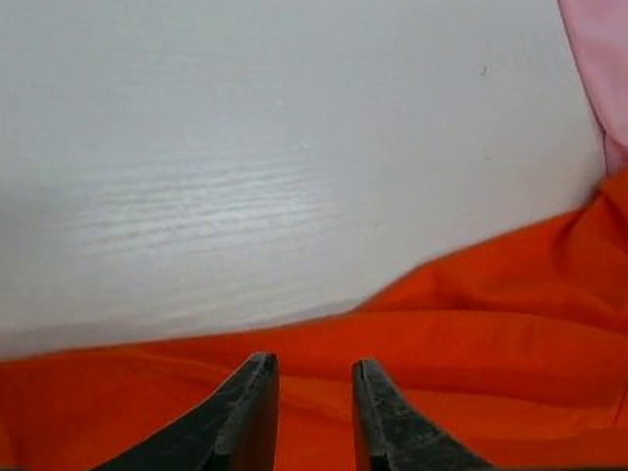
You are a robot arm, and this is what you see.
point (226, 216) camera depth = 27 cm
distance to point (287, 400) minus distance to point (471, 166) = -9 cm
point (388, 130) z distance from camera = 32 cm
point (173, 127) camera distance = 25 cm
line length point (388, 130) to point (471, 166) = 6 cm
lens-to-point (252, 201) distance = 27 cm
